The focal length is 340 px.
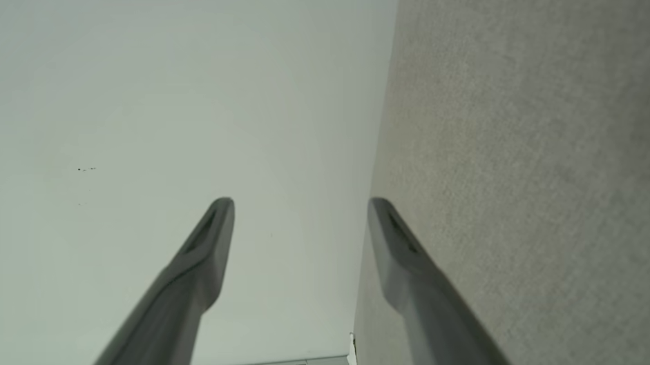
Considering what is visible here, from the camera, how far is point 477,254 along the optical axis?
205mm

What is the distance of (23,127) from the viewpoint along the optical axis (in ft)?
1.814

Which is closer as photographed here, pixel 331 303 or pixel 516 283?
pixel 516 283

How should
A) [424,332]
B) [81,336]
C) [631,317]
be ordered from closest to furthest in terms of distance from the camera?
[424,332]
[631,317]
[81,336]

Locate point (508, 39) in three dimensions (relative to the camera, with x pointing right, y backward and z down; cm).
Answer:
(9.0, -17.3, -7.1)

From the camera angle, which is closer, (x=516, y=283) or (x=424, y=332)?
(x=424, y=332)

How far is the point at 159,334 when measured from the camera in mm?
62

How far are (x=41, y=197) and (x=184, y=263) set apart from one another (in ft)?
2.547

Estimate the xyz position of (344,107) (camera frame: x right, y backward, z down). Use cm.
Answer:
(3.3, -59.9, -13.2)

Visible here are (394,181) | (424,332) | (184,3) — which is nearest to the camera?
(424,332)

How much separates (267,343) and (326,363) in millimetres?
219

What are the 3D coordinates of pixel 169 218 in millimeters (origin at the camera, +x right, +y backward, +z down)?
(-333, -696, 77)

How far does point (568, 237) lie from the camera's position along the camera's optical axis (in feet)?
0.473

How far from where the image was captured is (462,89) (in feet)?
0.707

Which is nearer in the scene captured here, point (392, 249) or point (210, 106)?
point (392, 249)

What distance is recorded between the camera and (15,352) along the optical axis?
2.961 feet

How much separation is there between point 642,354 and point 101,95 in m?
0.678

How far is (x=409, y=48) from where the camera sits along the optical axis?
12.04 inches

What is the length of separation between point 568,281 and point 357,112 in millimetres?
494

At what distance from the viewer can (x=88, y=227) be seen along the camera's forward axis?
686 mm

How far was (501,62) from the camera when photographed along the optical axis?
0.179 metres

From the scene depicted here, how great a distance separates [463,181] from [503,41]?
8.2cm

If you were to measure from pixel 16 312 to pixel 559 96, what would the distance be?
1.200 m
